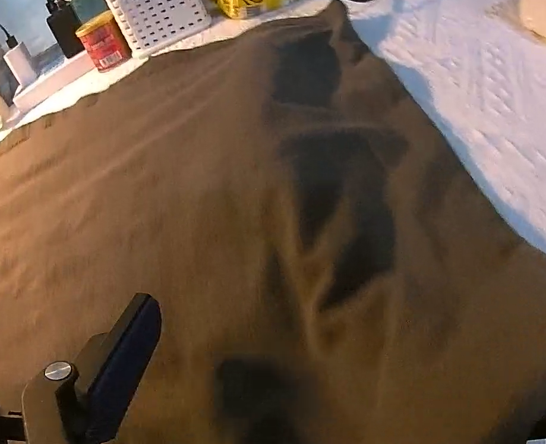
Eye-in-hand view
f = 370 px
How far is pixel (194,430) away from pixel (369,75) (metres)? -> 0.198 metres
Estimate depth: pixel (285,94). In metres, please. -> 0.195 metres
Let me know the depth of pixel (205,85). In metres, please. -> 0.225 metres
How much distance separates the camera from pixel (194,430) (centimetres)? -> 10.6 centimetres
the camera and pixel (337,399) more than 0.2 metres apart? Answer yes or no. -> no
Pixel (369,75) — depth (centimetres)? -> 19.8 centimetres
